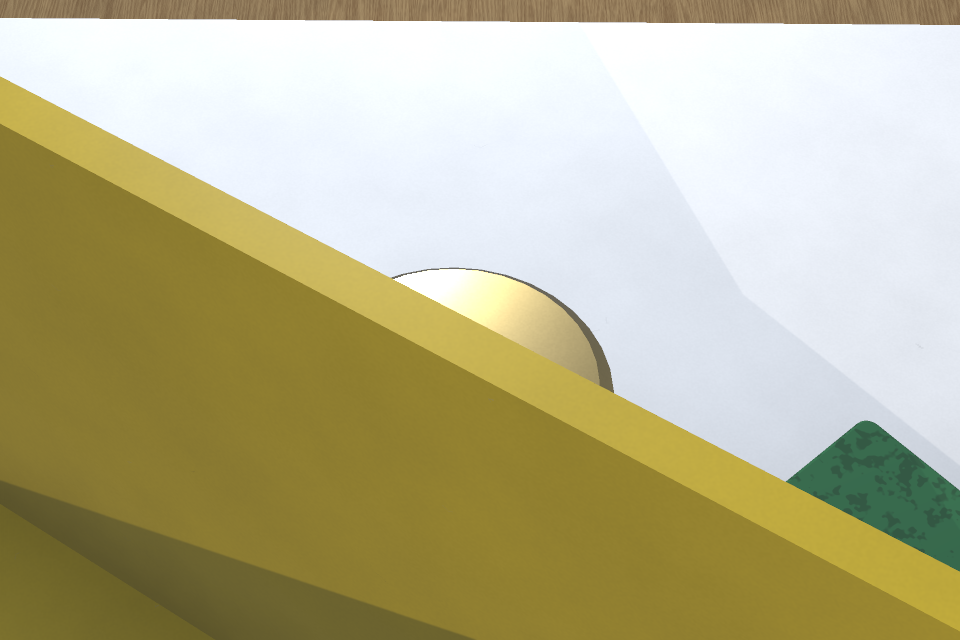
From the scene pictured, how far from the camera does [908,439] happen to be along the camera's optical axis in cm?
47.6

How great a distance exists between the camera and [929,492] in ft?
1.386

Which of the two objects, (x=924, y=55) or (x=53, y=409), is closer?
(x=53, y=409)

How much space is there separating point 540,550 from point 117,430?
0.118 m

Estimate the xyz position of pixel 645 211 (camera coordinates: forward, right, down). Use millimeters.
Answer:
(529, 52, -34)

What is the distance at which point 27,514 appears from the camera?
0.448 m

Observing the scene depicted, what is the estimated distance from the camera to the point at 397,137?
549mm

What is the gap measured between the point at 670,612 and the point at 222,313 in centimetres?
9.7

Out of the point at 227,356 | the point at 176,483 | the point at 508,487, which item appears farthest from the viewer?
the point at 176,483

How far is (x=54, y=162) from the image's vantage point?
30.8 centimetres

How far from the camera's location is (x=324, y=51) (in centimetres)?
57.4

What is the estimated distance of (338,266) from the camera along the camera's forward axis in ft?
0.948

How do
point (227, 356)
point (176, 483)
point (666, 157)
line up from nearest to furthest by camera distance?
point (227, 356), point (176, 483), point (666, 157)

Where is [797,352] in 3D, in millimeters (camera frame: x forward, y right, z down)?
(495, 93, 9)

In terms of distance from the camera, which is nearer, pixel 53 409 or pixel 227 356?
pixel 227 356

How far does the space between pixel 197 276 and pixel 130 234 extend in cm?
1.6

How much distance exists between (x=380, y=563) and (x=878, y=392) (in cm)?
19.8

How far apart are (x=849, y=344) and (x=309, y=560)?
0.202 meters

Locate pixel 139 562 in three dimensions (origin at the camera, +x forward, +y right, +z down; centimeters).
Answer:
(42.4, -8.5, 6.1)

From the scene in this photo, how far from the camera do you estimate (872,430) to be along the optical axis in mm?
434

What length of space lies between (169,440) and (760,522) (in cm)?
15.1

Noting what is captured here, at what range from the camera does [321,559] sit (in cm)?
35.9

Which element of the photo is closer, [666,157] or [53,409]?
[53,409]
